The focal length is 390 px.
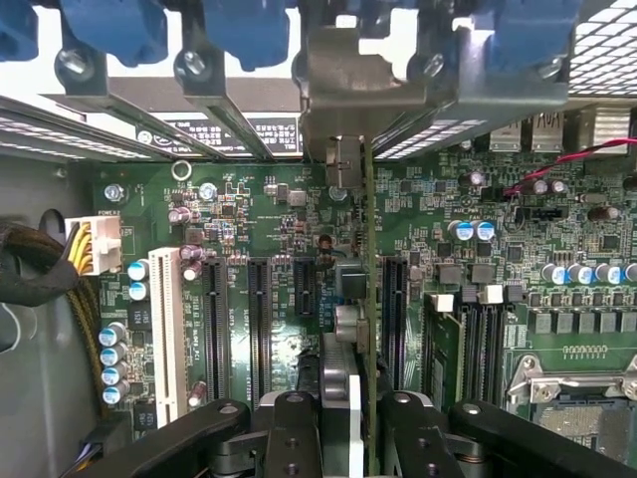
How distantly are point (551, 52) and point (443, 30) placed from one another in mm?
17

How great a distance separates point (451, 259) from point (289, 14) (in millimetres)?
144

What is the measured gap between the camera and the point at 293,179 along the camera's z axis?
17.6cm

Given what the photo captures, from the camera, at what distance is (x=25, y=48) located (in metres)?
0.06

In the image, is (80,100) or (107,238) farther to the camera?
(107,238)

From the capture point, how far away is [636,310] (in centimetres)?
18.6

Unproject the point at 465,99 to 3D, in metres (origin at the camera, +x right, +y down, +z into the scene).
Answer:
(0.026, -0.026, 0.069)

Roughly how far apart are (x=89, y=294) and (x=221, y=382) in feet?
0.23

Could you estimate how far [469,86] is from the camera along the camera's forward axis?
6.8 cm

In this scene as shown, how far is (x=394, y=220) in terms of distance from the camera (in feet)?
0.59

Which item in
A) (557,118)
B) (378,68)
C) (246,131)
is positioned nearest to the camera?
(378,68)

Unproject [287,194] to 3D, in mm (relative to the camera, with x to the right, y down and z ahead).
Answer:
(-14, -22, 176)

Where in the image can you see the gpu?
(370, 298)

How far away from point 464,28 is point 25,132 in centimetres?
10.5

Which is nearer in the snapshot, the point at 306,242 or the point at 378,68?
the point at 378,68

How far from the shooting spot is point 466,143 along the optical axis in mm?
166

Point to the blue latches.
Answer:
(250,31)

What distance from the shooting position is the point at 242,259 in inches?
7.04

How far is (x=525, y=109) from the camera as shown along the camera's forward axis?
0.235ft
